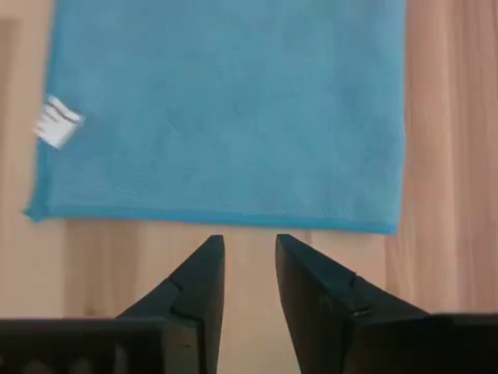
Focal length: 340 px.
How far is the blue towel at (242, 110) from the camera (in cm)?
19.1
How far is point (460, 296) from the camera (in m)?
0.193
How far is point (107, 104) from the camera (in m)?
0.180
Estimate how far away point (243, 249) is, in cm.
18.3
